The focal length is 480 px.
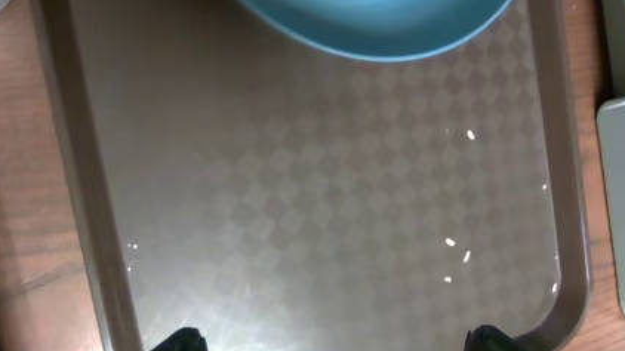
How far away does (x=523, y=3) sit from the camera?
31.1 cm

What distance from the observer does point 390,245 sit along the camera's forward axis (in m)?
0.290

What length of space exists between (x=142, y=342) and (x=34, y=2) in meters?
0.178

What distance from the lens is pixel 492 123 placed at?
0.307m

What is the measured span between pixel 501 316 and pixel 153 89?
0.257 m

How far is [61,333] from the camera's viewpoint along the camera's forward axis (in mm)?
246

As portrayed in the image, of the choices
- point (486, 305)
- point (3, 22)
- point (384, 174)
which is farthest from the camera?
point (486, 305)

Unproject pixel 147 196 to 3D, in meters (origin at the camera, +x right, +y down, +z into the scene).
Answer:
(-0.085, 0.011, 0.253)

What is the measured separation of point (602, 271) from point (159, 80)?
0.324 metres

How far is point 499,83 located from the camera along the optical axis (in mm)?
308

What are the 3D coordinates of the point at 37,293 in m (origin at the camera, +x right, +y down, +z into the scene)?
(-0.136, 0.059, 0.242)

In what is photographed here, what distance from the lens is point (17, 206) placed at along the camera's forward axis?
0.783ft

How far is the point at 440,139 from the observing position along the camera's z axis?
297 mm

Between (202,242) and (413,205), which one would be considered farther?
(413,205)

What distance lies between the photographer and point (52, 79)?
241mm

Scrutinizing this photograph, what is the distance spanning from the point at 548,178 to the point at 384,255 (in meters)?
0.129

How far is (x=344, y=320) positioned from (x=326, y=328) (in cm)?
1.2

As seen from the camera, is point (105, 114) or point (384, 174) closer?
point (105, 114)

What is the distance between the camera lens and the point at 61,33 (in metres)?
0.241

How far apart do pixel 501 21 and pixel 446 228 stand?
5.46 inches

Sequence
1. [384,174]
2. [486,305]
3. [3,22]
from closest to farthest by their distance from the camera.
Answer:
[3,22] → [384,174] → [486,305]

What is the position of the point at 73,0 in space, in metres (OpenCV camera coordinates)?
(-0.118, -0.086, 0.242)

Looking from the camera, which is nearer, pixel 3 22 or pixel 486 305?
pixel 3 22
